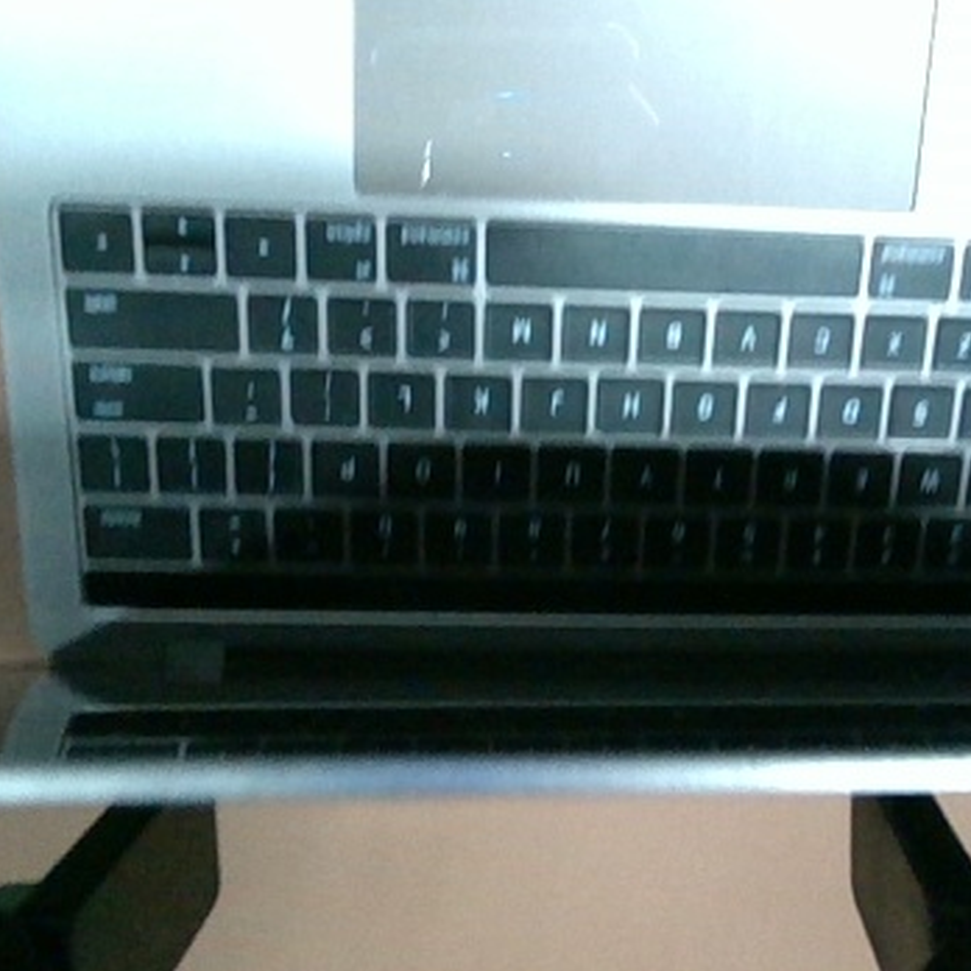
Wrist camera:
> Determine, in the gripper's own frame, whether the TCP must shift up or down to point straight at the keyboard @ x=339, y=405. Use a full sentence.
For pointing at the keyboard @ x=339, y=405, the required vertical shift in the end effector's frame is up.
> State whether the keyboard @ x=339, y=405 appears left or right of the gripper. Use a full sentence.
From the hand's current position, the keyboard @ x=339, y=405 is to the left.
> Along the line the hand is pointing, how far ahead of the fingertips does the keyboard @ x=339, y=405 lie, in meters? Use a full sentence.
The fingertips would draw even with the keyboard @ x=339, y=405 after a forward move of 0.107 m.
